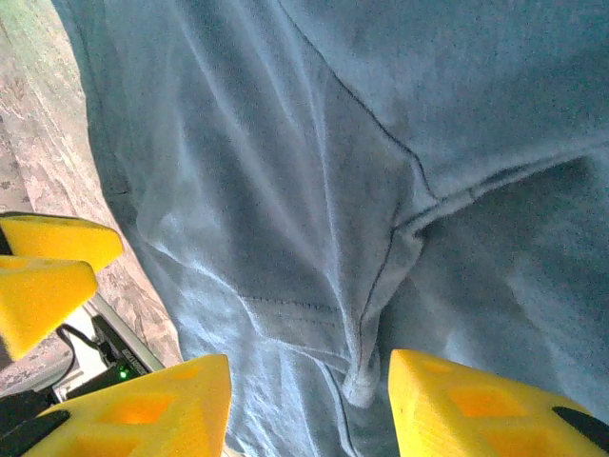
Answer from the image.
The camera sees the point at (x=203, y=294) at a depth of two hundred twenty-three millimetres.
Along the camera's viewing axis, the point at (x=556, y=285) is eighty-nine millimetres out.
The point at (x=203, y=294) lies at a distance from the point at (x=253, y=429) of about one hundred one millimetres.
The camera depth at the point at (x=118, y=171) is two hundred thirty-four millimetres.
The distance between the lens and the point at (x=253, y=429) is two hundred forty-six millimetres.
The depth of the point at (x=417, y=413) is seventy-three millimetres.
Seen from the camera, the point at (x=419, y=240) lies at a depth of one hundred three millimetres.
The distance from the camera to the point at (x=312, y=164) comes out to one hundred twenty-four millimetres.
